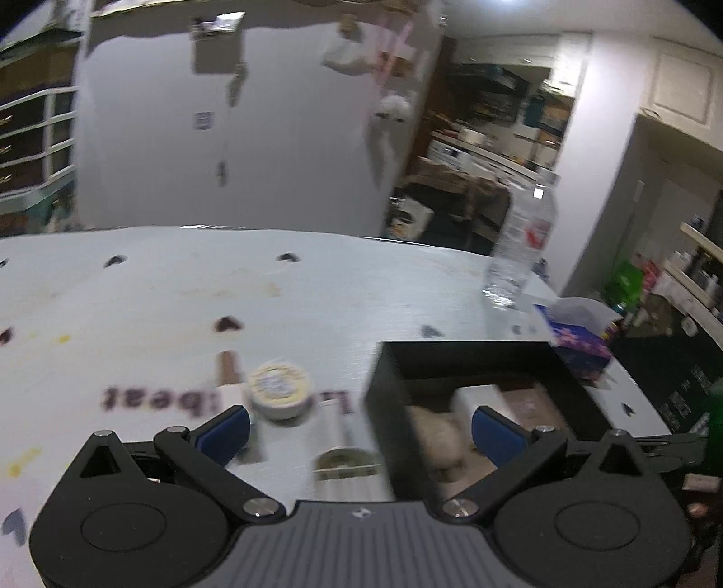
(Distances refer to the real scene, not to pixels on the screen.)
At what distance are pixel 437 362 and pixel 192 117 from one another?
3.257 feet

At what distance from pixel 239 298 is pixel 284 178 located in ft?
2.480

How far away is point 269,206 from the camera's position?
1013mm

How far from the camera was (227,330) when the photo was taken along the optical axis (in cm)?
31.9

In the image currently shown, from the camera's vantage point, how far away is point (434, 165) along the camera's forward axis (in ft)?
3.230

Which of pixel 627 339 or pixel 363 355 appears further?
pixel 627 339

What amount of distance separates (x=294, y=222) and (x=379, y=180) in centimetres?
32.0

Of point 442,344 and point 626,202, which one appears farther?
point 626,202

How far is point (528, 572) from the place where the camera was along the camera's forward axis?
0.128 feet

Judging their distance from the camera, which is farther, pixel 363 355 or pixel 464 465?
pixel 363 355

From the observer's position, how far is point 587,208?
132.5cm

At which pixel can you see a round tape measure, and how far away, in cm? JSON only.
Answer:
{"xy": [280, 390], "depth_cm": 25.6}

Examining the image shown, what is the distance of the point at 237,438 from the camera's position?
0.118 meters

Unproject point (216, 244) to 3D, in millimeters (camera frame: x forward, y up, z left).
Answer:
(447, 123, 209)

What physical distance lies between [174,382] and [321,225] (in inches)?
36.99

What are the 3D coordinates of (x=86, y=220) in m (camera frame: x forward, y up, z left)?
(0.823, 0.374, 0.934)

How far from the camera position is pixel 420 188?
1035 millimetres

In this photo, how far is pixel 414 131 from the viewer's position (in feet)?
3.153
